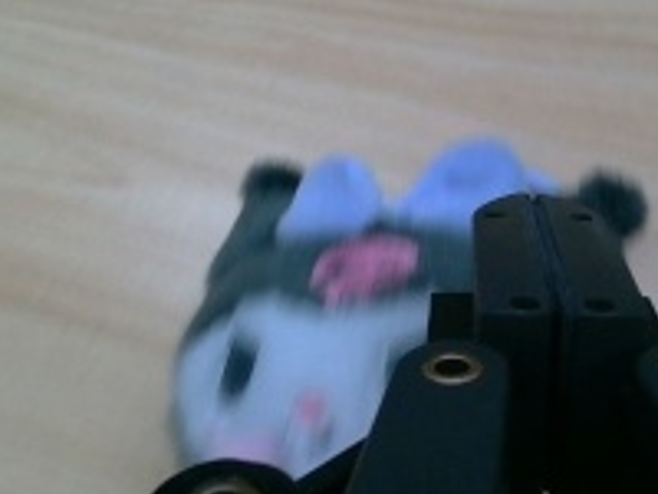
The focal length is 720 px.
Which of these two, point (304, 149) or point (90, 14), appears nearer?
point (304, 149)

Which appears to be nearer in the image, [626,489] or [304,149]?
[626,489]

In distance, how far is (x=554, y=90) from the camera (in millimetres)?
202

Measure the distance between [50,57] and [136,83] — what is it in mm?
31

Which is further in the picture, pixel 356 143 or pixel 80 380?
pixel 356 143

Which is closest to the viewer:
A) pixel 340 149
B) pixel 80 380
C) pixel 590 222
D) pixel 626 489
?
pixel 626 489

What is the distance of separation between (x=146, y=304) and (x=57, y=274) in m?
0.025

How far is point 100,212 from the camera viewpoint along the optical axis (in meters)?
0.199

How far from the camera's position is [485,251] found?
9.3cm

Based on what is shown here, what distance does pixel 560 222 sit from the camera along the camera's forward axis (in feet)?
0.341

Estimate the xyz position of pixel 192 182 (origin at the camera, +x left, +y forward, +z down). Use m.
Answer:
(0.035, 0.200, -0.017)

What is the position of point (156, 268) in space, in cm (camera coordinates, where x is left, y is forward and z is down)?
(4.1, 18.6, 0.5)

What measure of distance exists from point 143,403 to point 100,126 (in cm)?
8.8

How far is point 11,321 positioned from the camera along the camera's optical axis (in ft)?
0.604

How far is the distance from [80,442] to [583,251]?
119 mm

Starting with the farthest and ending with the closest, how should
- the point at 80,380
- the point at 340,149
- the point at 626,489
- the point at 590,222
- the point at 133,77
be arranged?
1. the point at 133,77
2. the point at 340,149
3. the point at 80,380
4. the point at 590,222
5. the point at 626,489

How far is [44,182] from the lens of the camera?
20.7cm

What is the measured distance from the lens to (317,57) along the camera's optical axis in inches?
8.74

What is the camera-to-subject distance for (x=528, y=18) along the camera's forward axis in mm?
221

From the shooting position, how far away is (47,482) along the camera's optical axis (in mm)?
160

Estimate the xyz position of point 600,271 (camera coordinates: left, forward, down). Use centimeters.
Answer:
(-3.3, 8.4, 0.3)

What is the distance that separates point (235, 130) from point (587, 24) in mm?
114

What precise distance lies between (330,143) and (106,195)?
0.060 metres
